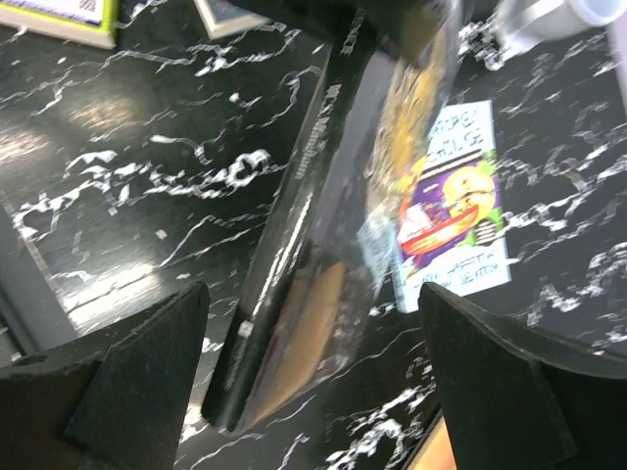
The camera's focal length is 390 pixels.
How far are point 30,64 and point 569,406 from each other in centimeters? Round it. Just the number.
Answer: 38
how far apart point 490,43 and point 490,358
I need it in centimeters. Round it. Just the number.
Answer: 46
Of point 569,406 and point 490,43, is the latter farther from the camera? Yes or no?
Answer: Yes.
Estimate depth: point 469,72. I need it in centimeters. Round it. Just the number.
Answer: 43
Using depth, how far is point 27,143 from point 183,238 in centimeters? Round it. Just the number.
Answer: 13
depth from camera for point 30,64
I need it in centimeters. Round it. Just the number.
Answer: 29
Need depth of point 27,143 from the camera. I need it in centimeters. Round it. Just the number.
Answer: 29
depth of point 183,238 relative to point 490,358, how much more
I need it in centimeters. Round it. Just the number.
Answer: 24
